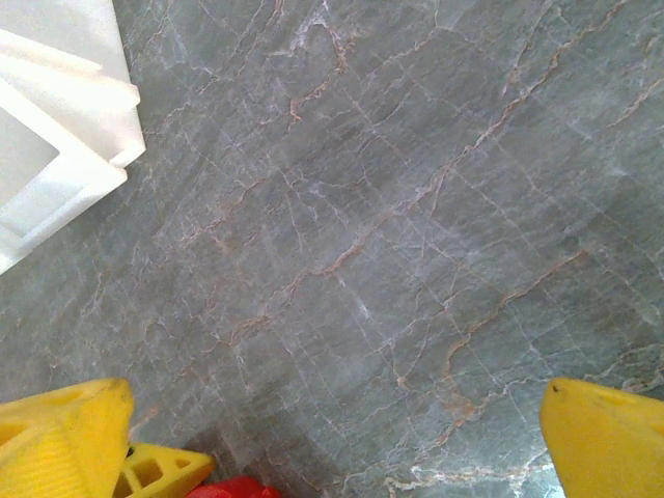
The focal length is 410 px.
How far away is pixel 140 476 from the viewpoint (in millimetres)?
177

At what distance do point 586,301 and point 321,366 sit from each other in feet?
0.342

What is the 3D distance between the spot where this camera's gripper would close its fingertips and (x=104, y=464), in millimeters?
50

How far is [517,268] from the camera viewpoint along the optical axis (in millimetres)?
132

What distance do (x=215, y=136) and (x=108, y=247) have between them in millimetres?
120

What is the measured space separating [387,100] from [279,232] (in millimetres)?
74

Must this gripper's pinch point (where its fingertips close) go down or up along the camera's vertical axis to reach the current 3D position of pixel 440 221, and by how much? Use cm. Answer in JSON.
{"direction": "up", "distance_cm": 4.4}

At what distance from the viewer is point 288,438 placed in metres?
0.186

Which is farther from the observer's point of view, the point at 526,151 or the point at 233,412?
the point at 233,412

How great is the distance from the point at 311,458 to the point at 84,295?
0.205m

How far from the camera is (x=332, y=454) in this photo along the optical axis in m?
0.173

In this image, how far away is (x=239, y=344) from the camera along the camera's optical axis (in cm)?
20.2

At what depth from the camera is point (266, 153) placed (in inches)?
7.42

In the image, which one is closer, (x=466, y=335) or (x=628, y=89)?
(x=628, y=89)

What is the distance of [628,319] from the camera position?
0.116 m

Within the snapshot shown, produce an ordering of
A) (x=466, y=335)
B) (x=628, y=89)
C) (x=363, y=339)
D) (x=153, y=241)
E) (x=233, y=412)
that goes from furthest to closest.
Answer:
1. (x=153, y=241)
2. (x=233, y=412)
3. (x=363, y=339)
4. (x=466, y=335)
5. (x=628, y=89)

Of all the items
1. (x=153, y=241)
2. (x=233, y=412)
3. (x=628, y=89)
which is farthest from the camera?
(x=153, y=241)

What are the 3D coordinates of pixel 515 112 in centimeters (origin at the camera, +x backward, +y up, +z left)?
(-13.1, 4.3, -5.8)

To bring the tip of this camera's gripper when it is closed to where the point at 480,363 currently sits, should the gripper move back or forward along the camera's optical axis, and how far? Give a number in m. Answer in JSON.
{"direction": "forward", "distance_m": 0.045}

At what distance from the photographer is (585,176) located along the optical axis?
0.396ft

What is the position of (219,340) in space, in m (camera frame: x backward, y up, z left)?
(-0.209, -0.049, 0.060)

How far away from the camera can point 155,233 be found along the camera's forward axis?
0.237 meters

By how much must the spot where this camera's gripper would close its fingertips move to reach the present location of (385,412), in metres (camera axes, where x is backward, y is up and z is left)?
(-0.066, -0.030, -0.019)

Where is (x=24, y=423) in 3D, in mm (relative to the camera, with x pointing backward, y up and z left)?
(-70, -31, 54)

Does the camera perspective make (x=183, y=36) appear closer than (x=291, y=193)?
No

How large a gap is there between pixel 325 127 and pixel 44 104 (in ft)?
0.440

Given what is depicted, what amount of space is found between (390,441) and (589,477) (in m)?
0.091
